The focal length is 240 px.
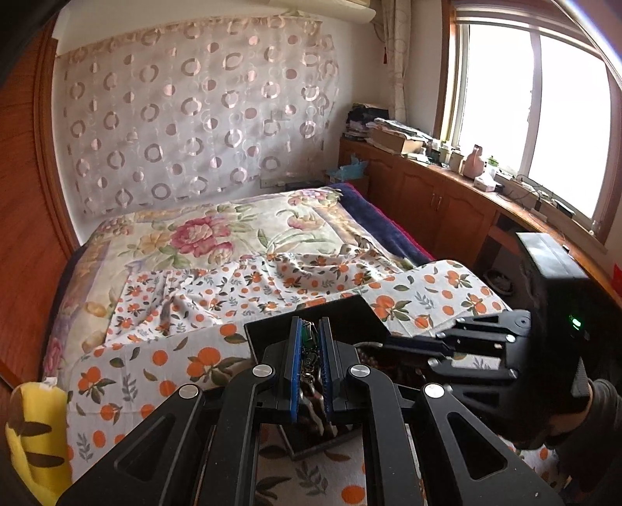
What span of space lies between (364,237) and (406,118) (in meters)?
1.516

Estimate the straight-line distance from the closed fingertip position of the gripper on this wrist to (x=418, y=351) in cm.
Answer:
9.3

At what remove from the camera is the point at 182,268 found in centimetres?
75.6

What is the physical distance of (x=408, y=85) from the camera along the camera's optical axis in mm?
1519

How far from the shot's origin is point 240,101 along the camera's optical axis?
4.712ft

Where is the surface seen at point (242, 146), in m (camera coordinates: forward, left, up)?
(1.675, 0.540, 0.940)

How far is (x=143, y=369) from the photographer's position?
0.207 meters

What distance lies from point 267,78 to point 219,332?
6.214ft

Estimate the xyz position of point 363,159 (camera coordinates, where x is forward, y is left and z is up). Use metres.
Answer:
(1.804, -0.437, 0.869)

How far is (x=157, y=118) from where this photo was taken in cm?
122.0

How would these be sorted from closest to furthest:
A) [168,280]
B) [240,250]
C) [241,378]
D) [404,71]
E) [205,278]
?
[241,378] → [205,278] → [168,280] → [240,250] → [404,71]

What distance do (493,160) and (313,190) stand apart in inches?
47.67

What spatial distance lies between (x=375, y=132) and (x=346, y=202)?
856mm

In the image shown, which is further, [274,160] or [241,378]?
[274,160]

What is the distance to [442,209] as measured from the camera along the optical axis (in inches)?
50.49

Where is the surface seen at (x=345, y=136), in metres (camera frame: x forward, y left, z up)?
(1.962, -0.323, 1.183)

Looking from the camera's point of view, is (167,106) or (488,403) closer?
(488,403)

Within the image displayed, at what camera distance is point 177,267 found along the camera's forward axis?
757mm

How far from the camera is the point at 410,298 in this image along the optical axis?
0.333 meters

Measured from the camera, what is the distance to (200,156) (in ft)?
5.140

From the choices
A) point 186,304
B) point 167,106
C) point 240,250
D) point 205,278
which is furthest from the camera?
point 167,106

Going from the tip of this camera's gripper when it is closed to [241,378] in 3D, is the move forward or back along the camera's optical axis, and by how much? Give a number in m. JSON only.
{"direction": "back", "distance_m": 0.057}

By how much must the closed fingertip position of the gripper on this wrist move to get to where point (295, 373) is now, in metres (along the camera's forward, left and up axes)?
(-0.049, 0.005, -0.005)

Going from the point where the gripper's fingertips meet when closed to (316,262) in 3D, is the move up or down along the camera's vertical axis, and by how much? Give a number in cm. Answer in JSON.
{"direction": "up", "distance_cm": 4.5}

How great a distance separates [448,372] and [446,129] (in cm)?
205.1

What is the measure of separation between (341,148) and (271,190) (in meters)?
0.755

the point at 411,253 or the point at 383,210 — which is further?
the point at 383,210
